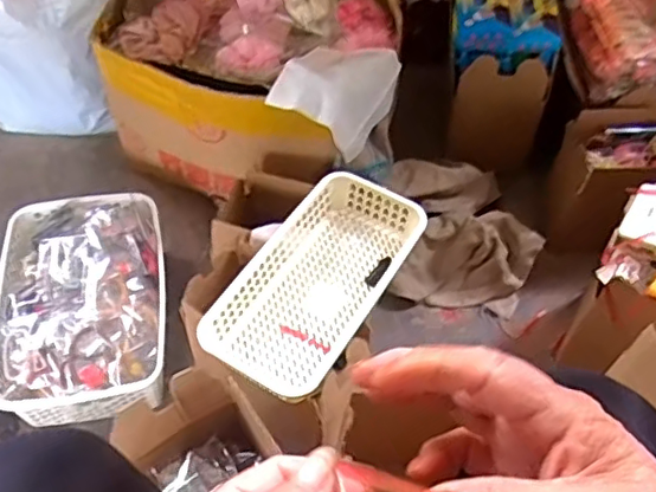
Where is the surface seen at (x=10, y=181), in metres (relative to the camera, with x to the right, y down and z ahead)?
(-0.498, -0.101, 1.065)

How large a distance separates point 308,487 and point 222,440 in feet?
1.546

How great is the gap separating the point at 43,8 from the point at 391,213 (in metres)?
0.582

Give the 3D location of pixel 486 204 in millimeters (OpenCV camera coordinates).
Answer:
(236, -63, 1015)

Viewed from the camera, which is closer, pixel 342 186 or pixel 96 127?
pixel 342 186

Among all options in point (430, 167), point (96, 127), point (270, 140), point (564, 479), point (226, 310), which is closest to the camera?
point (564, 479)

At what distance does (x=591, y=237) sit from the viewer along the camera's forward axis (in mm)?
936

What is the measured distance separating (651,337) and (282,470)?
1.130ft

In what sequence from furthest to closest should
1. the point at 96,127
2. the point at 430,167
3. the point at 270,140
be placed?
the point at 96,127
the point at 430,167
the point at 270,140

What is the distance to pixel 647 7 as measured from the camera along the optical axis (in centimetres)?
97.3

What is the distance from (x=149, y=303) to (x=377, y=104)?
1.232ft

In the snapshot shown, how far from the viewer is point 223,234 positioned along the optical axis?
79.4cm

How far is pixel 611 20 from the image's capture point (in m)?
0.935

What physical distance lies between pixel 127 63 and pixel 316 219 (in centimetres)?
31.8

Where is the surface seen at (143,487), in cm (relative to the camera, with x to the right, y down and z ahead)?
(-11.3, 14.8, 41.7)

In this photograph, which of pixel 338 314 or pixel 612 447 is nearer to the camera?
pixel 612 447

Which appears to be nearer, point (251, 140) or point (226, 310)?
point (226, 310)

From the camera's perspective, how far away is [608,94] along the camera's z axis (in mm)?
933

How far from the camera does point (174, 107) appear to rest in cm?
85.7

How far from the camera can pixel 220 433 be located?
698 mm

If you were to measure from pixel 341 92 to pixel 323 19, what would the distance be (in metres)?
0.208

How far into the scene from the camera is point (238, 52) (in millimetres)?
888

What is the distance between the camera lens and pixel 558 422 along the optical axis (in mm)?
246
